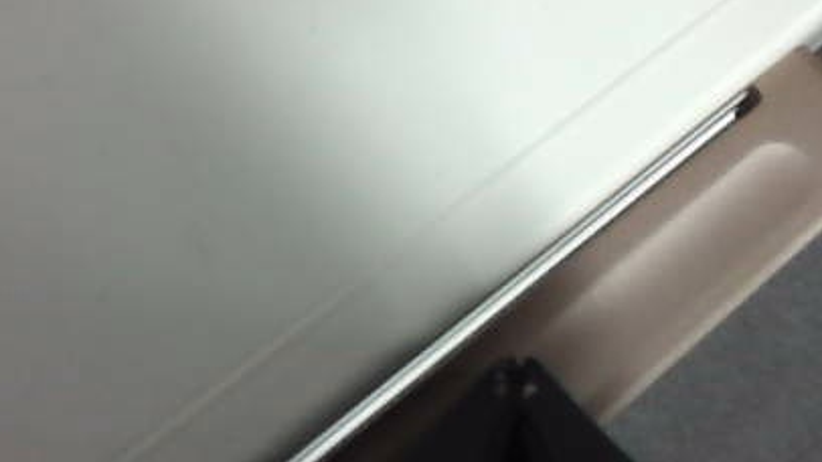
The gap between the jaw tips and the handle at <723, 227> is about 5.1 centimeters.
